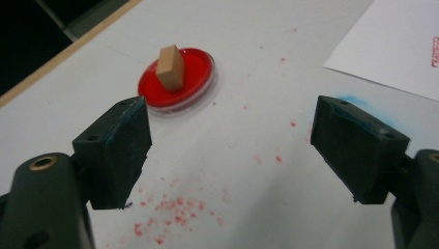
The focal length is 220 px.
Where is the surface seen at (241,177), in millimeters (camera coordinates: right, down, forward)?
(15, 35, 147)

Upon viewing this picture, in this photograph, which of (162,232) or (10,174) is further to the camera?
(10,174)

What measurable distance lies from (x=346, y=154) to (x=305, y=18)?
0.616ft

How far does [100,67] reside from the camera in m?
0.295

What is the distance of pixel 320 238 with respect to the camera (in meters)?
0.115

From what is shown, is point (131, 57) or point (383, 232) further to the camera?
point (131, 57)

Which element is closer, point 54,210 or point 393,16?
point 54,210

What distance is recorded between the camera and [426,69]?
0.506ft

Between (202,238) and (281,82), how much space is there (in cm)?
13.0

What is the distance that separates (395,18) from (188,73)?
0.183 meters

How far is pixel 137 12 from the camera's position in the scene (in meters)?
0.365

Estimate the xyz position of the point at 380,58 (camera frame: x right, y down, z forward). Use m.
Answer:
(0.124, -0.050, 0.169)

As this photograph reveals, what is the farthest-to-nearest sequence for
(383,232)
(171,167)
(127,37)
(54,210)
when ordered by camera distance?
(127,37) → (171,167) → (383,232) → (54,210)

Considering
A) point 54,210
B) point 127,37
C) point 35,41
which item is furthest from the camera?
point 35,41

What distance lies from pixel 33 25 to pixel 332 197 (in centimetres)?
167.3

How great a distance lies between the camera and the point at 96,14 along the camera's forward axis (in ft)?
4.733

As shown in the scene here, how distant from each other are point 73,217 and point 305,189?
118 millimetres

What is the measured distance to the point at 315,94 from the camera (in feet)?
0.551

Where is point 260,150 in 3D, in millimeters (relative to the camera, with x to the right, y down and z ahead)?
(29, 18, 155)

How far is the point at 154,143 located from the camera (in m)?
0.187

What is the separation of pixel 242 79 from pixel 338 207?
4.89 inches

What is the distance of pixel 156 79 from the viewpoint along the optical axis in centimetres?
21.9

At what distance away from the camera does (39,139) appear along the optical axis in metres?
0.240
